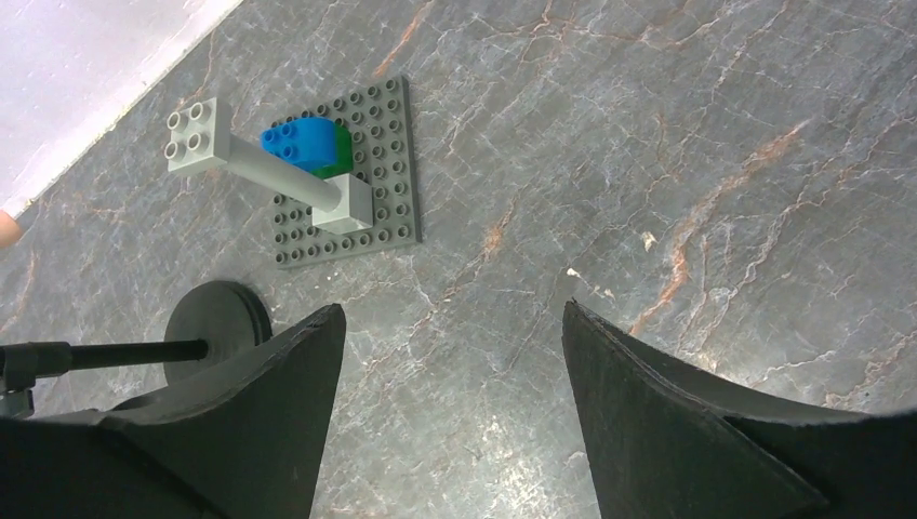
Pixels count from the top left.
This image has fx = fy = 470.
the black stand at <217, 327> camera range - 0.378m.
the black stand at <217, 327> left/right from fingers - Left 0.192m.
